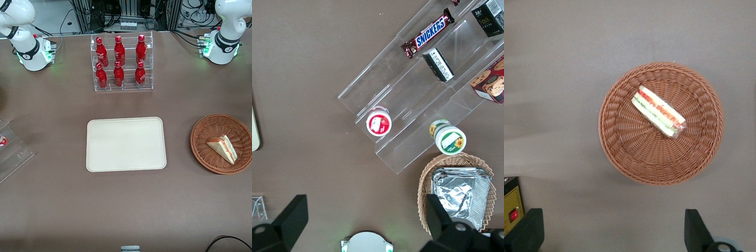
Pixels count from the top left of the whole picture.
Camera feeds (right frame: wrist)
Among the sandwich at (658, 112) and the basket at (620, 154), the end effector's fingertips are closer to the sandwich.
